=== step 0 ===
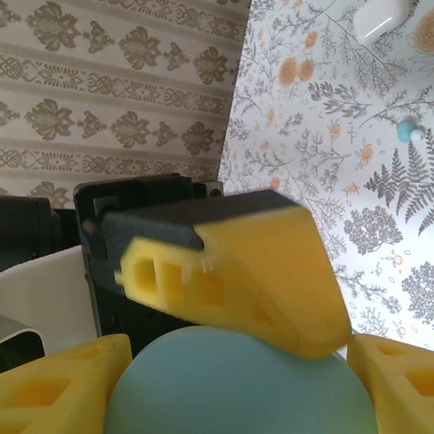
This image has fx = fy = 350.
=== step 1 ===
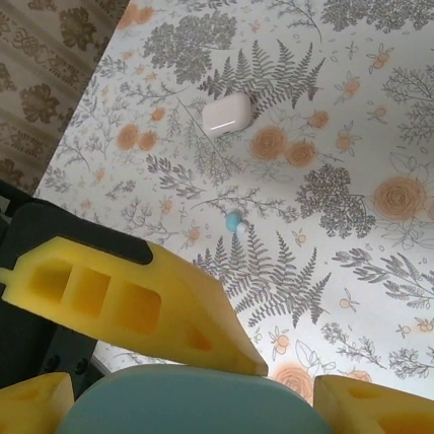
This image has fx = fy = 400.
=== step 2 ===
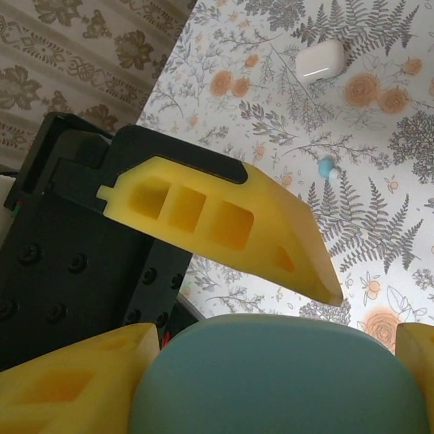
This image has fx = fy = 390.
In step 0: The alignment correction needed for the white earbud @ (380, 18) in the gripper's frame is 150 millimetres to the right and 104 millimetres up.
